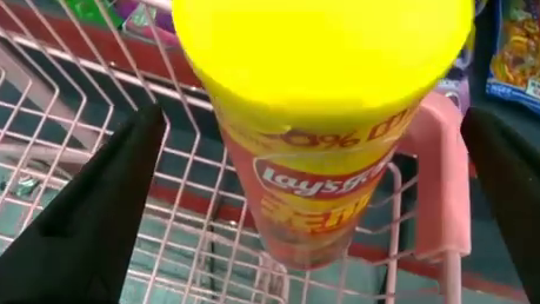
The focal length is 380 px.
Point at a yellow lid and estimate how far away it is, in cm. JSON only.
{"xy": [322, 1], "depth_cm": 8.5}
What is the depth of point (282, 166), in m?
0.104
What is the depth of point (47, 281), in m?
0.069
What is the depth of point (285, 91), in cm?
7.9
